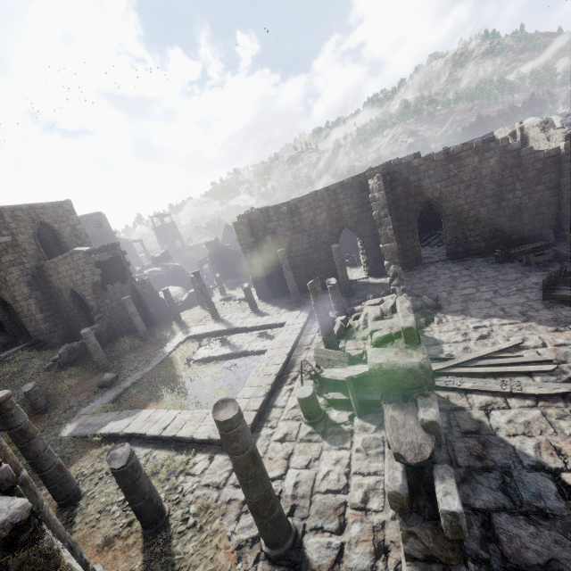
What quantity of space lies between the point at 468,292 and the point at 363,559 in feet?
40.1

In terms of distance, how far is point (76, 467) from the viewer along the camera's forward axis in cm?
994

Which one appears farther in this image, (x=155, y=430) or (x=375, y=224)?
(x=375, y=224)

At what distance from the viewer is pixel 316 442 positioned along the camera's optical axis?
26.2 feet

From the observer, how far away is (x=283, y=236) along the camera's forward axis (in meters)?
21.2

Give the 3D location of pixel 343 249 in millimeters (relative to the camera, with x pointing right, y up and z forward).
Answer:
(6009, 3773, 29812)

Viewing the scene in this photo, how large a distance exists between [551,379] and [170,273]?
119 feet

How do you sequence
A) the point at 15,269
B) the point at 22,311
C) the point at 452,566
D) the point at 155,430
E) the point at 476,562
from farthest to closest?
1. the point at 22,311
2. the point at 15,269
3. the point at 155,430
4. the point at 476,562
5. the point at 452,566

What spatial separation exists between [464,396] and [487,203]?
13757 mm

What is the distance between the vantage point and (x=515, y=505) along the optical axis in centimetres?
523

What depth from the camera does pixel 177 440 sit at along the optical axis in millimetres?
9516

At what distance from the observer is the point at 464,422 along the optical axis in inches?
280

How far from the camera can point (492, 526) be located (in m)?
5.02

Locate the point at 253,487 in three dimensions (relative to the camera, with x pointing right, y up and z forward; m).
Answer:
(-0.58, -3.68, 5.20)

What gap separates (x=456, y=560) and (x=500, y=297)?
12314 mm

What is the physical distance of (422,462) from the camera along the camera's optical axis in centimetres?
315

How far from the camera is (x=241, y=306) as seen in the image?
23.3m

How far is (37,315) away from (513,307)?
96.2ft

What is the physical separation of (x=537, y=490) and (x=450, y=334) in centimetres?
606

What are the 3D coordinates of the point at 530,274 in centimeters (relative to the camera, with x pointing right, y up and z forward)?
(1161, 53, 1354)

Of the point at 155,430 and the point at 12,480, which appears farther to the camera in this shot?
the point at 155,430

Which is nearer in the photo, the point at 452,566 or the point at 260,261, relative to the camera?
the point at 452,566

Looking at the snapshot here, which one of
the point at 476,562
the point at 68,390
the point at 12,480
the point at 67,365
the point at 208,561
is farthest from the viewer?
the point at 67,365
